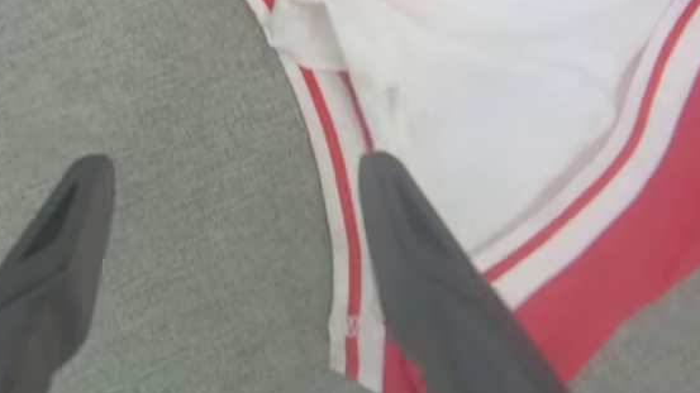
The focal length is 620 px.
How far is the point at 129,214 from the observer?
0.600 feet

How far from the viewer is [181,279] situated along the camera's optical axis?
185 millimetres

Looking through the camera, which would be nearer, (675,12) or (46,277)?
(46,277)

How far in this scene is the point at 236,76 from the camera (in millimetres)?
191

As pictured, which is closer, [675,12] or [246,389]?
[246,389]

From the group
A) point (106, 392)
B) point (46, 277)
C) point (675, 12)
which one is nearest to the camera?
point (46, 277)

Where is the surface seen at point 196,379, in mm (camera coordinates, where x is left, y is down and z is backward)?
(45, 54, -185)

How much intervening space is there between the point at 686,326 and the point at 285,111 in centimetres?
14.9

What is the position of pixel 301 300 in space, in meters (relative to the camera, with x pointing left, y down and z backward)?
(0.015, 0.031, -0.193)

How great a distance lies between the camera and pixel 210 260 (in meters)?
0.19

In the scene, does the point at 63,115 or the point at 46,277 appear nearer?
the point at 46,277

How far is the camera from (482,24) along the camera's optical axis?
19.7 centimetres

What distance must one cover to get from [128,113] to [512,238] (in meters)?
0.12

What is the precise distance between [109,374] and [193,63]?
97mm

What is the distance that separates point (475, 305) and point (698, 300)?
17.6 cm

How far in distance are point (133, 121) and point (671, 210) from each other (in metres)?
0.17

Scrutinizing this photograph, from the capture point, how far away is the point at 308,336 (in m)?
0.19

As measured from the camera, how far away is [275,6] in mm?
193

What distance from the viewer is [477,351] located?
7.3cm

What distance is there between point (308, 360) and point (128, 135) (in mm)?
88

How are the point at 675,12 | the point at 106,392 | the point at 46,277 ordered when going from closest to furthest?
the point at 46,277 → the point at 106,392 → the point at 675,12

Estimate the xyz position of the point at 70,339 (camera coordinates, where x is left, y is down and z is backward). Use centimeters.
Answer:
(3.9, 2.0, -8.5)

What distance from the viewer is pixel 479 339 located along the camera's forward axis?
0.244 feet
